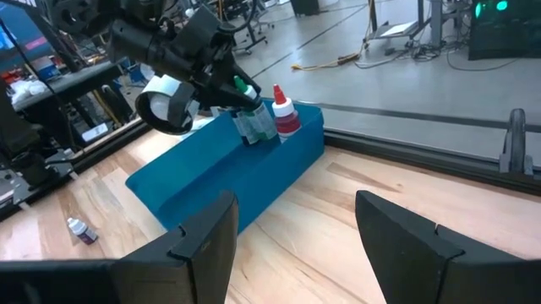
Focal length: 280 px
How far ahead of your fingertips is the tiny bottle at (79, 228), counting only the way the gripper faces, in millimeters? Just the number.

240

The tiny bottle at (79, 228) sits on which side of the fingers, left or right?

left

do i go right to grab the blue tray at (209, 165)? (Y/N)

N

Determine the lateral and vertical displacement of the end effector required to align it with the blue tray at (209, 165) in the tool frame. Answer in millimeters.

left by 119 / down by 130

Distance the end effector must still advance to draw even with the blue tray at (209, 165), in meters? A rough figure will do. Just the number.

0.34

